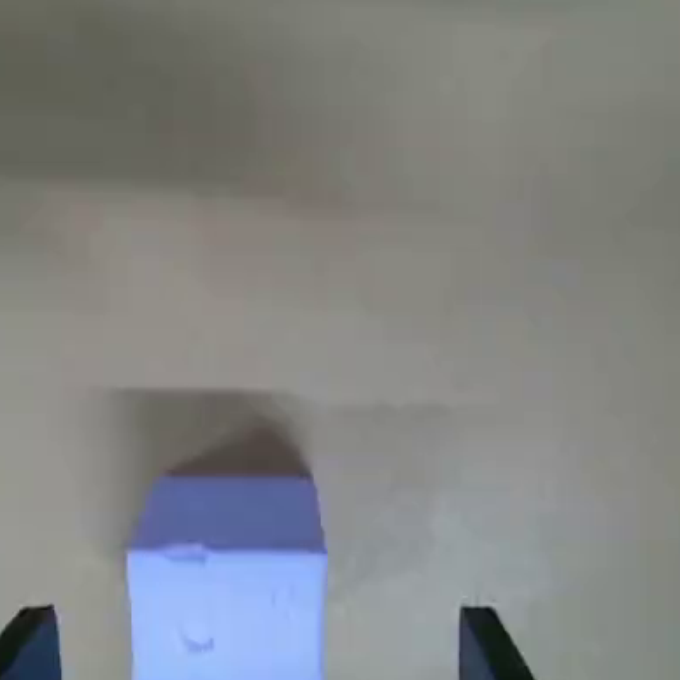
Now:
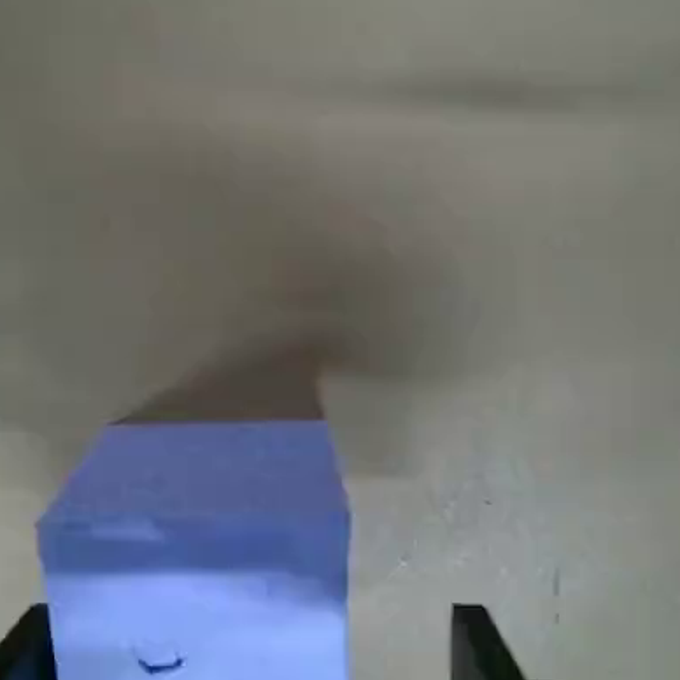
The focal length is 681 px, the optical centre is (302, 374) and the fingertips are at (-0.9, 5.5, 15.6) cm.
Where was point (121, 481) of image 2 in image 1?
[175, 520]
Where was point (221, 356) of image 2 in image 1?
[241, 426]
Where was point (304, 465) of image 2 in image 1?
[296, 513]
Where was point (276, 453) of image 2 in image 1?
[278, 503]
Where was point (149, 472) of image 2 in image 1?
[194, 514]
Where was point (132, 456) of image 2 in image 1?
[184, 500]
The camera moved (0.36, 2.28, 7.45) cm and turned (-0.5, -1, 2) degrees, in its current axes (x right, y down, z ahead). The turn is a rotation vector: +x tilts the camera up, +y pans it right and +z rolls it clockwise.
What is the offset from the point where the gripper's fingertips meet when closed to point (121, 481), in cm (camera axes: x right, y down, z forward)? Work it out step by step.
Match in image 1: (175, 520)
Lens distortion: small
Without the rotation = (175, 520) rotated by (0.5, 1, -2) degrees = (193, 517)
Parallax in x = 193 - 121 = 72 px
Pixels from centre = 193 - 302 = -109 px
Depth = (focal length * move right - pixels from centre * move ahead) / parallax = (681 * 0.36 - (-109) * 7.45) / 72 = (245.16 - (-812.05)) / 72 = 1057.21 / 72 = 14.7 cm
Right of the camera = (x - centre x) * depth / focal length = (121 - 302) * 14.7 / 681 = -3.9 cm
Down from the camera = (y - centre y) * depth / focal length = (481 - 374) * 14.7 / 681 = 2.3 cm
From the fingertips = (right, down, depth) - fingertips = (-3.9, 2.3, 14.7) - (-0.9, 5.5, 15.6) = (-3.0, -3.2, -0.9) cm
Would closing now pinch that exact spot? no
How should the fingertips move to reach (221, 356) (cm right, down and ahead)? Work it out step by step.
Match in image 1: (241, 426)
Lens distortion: small
Without the rotation = (241, 426) rotated by (0.5, 1, -2) degrees = (255, 422)
Parallax in y = 422 - 356 = 66 px
Pixels from centre = 422 - 374 = 48 px
Depth = (focal length * move down - pixels from centre * move ahead) / parallax = (681 * 2.28 - 48 * 7.45) / 66 = (1552.68 - 357.6) / 66 = 1195.08 / 66 = 18.1 cm
Right of the camera = (x - centre x) * depth / focal length = (221 - 302) * 18.1 / 681 = -2.2 cm
Down from the camera = (y - centre y) * depth / focal length = (356 - 374) * 18.1 / 681 = -0.5 cm
From the fingertips = (right, down, depth) - fingertips = (-2.2, -0.5, 18.1) - (-0.9, 5.5, 15.6) = (-1.3, -6.0, 2.5) cm
Would closing now pinch that exact spot? no
